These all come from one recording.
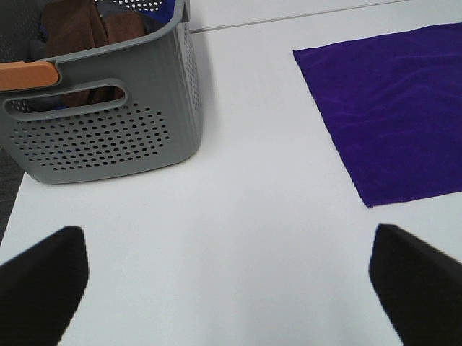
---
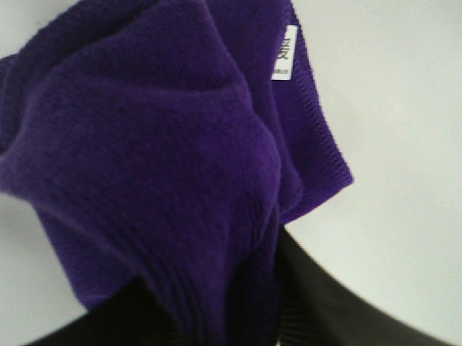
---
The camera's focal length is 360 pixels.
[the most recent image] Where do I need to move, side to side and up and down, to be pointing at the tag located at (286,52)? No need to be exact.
29 mm right, 58 mm up
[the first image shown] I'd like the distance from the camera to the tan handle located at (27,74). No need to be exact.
318 mm
